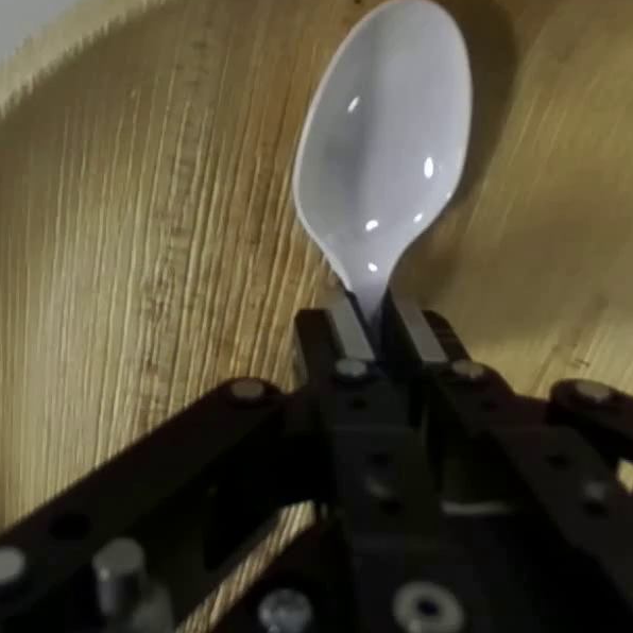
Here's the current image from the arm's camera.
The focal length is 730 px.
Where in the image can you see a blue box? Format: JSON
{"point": null}
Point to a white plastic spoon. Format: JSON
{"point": [389, 134]}
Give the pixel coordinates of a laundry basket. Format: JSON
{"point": null}
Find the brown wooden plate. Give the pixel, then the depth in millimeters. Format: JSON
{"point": [66, 273], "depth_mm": 172}
